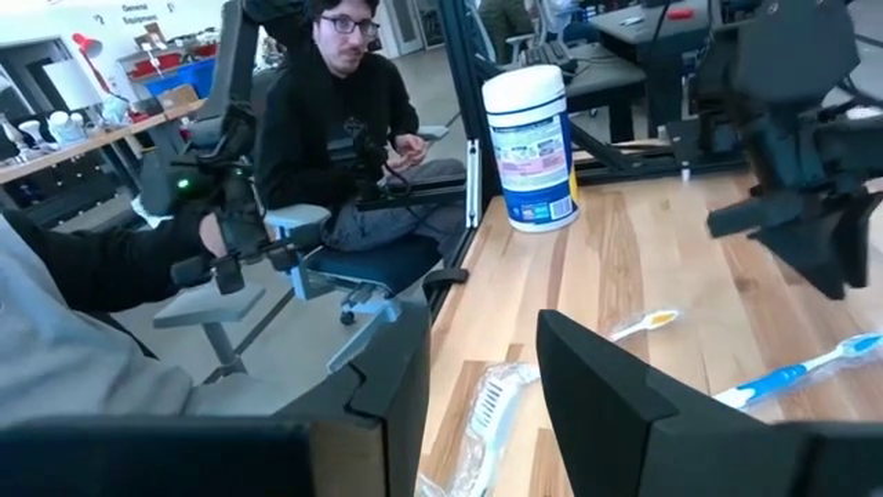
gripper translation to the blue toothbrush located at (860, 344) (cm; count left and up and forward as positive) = -31.9, -13.7, 20.7
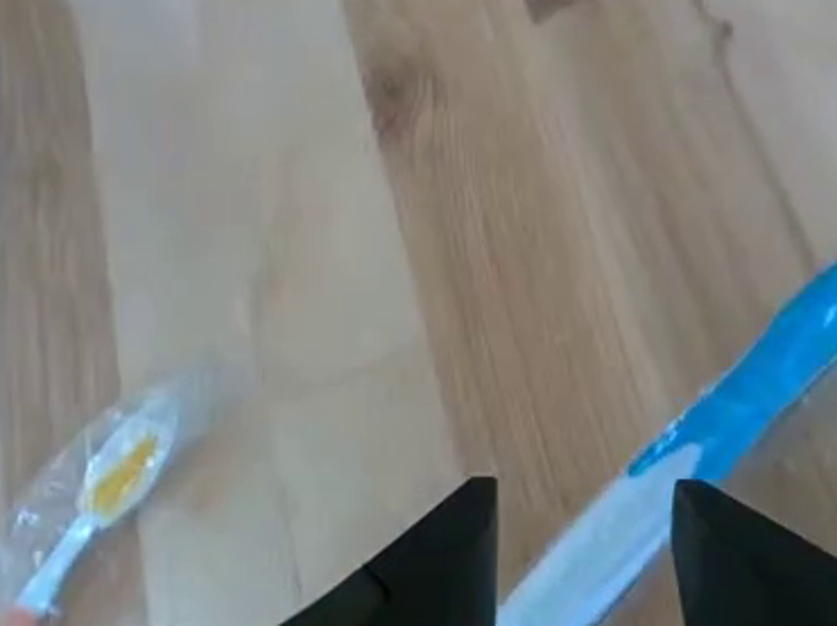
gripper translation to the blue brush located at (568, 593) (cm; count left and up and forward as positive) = 0.1, -2.7, 1.5
